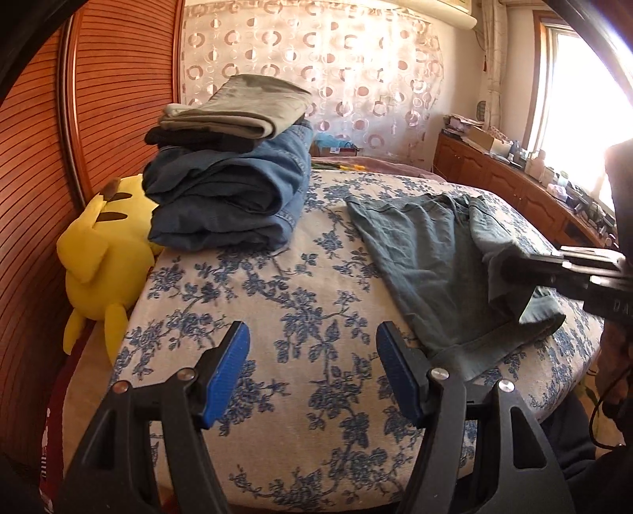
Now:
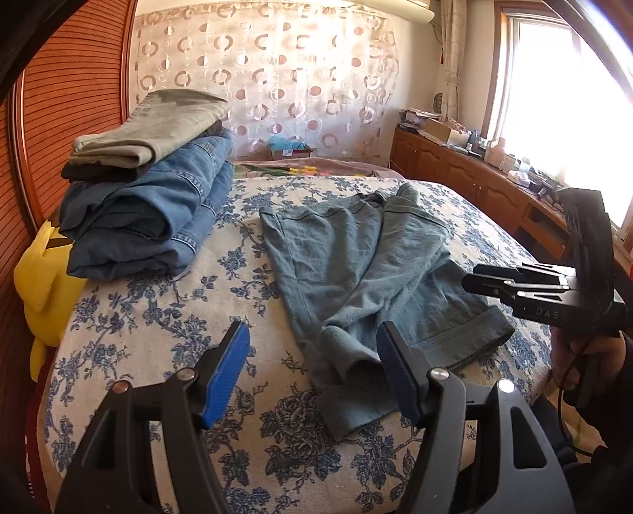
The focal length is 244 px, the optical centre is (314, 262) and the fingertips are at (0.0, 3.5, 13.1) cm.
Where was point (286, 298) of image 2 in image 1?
[388, 277]
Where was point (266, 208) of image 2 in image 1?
[352, 198]
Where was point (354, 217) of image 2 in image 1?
[428, 214]
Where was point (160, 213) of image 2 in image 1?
[273, 187]
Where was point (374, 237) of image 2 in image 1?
[451, 233]
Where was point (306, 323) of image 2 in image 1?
[410, 298]
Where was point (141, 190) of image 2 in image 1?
[255, 162]
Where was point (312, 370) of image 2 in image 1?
[425, 337]
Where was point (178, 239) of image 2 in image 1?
[280, 216]
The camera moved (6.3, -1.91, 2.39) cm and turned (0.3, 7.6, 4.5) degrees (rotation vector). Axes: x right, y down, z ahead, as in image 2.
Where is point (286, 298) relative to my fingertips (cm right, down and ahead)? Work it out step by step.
Match in image 1: (388, 277)
Lens distortion: small
Corrected for the turn = (388, 277) rotated by (-0.3, -7.6, -4.5) degrees = (355, 273)
Shift in x = 355 - 286 = 69 px
Pixels from centre = 355 - 314 = 41 px
Depth = (focal length * move right - pixels from centre * move ahead) / shift = (244 * 6.3 - 41 * 2.39) / 69 = (1537.2 - 97.99) / 69 = 1439.21 / 69 = 20.9 cm
Right of the camera = (x - centre x) * depth / focal length = (286 - 314) * 20.9 / 244 = -2.4 cm
Down from the camera = (y - centre y) * depth / focal length = (298 - 262) * 20.9 / 244 = 3.1 cm
Offset = (right, down, depth) - fingertips = (-2.4, 3.1, 20.9) - (0.0, 3.5, 13.1) = (-2.4, -0.4, 7.8) cm
Is that point where the fingertips would close? no
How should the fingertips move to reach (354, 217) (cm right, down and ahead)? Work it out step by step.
Match in image 1: (428, 214)
Lens distortion: too large to triangulate
Depth ≈ 32.0 cm
Right of the camera ≈ 5.3 cm
Down from the camera ≈ -6.1 cm
Offset = (right, down, depth) - fingertips = (5.3, -6.1, 32.0) - (0.0, 3.5, 13.1) = (5.3, -9.6, 18.9) cm
Is that point where the fingertips would close? no
